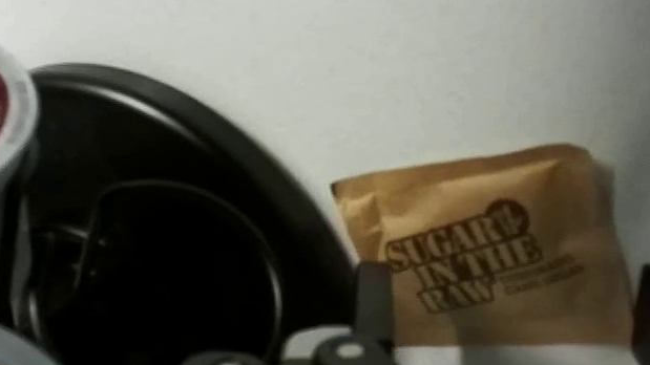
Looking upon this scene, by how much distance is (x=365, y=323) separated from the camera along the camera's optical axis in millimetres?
135

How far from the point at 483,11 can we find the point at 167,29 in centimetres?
8.0

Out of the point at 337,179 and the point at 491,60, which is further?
the point at 337,179

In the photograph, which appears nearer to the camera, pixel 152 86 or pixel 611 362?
pixel 611 362

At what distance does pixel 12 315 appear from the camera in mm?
154

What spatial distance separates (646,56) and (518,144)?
3.1cm

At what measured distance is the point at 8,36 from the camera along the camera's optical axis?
219 mm

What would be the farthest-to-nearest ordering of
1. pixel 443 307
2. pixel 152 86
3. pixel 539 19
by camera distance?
1. pixel 152 86
2. pixel 443 307
3. pixel 539 19

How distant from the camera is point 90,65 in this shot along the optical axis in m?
0.204

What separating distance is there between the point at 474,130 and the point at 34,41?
0.124m

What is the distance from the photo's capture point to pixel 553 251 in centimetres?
16.0

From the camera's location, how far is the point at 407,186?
169mm

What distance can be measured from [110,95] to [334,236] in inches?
2.53

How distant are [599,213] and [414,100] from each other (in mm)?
47

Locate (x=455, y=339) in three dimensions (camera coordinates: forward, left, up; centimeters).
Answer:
(17.6, -3.0, -3.7)

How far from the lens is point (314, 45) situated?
0.178 meters

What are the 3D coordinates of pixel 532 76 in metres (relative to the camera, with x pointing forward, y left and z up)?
(0.158, -0.043, 0.022)

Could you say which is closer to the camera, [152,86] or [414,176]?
[414,176]

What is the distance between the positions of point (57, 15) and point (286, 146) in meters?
0.072

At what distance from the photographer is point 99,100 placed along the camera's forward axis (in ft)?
0.634

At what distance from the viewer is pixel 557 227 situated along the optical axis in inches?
6.24

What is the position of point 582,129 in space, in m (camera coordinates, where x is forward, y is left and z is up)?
(0.157, -0.053, 0.011)

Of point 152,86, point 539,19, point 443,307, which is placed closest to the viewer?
point 539,19
